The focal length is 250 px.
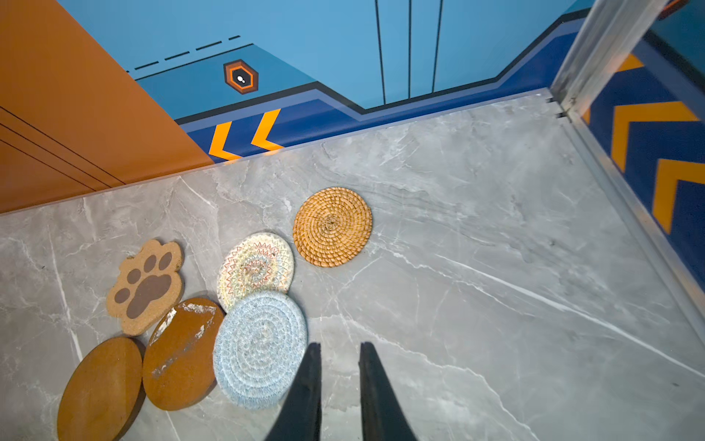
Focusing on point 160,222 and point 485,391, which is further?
point 160,222

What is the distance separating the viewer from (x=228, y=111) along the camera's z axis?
377 millimetres

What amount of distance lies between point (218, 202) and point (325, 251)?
20.2cm

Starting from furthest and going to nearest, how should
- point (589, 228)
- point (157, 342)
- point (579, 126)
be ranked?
point (579, 126) → point (157, 342) → point (589, 228)

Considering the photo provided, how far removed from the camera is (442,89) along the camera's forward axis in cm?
37.2

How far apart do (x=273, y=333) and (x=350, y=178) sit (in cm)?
21.0

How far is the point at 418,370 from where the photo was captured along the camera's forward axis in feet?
0.79

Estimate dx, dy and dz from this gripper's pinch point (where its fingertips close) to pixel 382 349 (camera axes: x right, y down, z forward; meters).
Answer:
(0.041, 0.080, 0.160)

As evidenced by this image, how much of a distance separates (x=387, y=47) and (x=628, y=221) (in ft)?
1.06

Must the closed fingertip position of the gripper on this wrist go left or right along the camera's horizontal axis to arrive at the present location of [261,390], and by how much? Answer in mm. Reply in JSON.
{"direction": "left", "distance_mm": 85}

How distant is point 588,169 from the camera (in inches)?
11.43

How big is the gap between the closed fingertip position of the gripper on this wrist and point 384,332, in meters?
0.18

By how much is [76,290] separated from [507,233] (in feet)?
1.99

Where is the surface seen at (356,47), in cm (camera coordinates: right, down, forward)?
(1.6, -19.7, 31.4)

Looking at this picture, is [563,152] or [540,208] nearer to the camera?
[540,208]

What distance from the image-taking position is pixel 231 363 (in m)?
0.27

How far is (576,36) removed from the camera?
0.32 metres

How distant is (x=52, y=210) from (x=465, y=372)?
735 mm

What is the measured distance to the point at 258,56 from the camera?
12.36 inches

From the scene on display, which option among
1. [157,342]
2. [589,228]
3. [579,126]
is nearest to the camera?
[589,228]

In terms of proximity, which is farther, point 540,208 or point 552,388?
point 540,208

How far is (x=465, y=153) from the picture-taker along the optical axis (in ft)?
1.10

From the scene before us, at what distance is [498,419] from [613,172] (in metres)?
0.33

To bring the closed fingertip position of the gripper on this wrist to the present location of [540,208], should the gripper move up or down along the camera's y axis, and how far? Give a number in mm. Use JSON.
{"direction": "up", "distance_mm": 55}

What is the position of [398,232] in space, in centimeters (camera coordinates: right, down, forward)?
(6.7, 2.2, 30.6)

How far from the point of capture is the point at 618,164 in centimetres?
33.0

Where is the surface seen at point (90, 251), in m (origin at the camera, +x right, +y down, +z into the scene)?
(-0.416, 0.059, 0.406)
